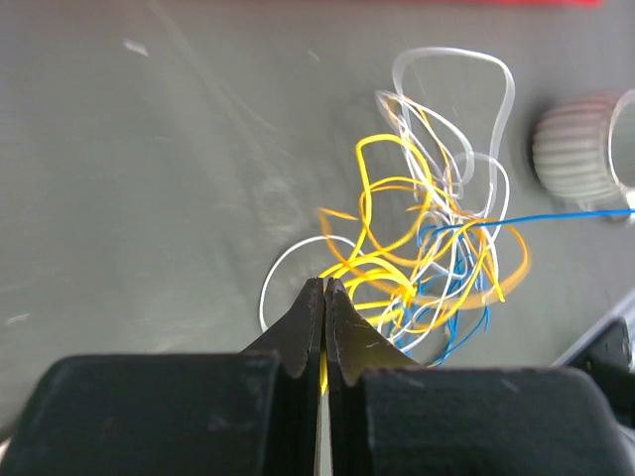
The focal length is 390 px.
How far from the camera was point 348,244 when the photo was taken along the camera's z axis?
0.293 meters

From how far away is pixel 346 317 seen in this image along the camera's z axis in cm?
10.2

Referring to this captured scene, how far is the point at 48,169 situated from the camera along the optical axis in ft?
0.661

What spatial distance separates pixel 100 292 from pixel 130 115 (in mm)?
101

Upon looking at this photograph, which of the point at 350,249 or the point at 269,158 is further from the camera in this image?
the point at 350,249

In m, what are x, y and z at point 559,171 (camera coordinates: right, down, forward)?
(0.217, -0.062, 0.352)

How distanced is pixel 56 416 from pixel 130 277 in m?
0.213

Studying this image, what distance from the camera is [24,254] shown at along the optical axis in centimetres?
19.9

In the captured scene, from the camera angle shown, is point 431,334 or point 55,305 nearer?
point 55,305

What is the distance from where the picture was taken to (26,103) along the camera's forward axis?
19.5 centimetres

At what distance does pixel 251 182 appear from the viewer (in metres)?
0.254

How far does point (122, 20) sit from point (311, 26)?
11.9 cm

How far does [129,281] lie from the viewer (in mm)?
224

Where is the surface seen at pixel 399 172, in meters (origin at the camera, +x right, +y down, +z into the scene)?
(0.061, -0.053, 0.310)

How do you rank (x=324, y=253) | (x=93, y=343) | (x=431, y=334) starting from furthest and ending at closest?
(x=431, y=334)
(x=324, y=253)
(x=93, y=343)

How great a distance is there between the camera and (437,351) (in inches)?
13.57

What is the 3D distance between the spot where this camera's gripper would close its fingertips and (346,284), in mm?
142

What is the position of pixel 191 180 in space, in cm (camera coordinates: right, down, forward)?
(-8.0, -3.5, 23.6)

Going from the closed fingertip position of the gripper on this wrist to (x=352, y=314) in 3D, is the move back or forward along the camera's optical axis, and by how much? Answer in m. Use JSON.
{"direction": "back", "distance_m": 0.045}

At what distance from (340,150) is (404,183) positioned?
64mm

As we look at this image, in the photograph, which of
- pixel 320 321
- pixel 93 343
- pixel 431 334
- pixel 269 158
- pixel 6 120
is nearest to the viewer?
pixel 320 321

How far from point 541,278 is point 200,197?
359 millimetres

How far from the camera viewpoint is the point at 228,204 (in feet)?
0.814

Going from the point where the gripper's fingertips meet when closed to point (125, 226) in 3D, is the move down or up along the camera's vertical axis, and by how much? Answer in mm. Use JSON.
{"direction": "up", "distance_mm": 26}

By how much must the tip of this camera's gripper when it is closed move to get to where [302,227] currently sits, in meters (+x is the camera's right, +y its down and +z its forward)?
(-0.015, -0.027, 0.124)

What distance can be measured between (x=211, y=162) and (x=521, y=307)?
1.110 feet

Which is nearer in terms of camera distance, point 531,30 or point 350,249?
point 350,249
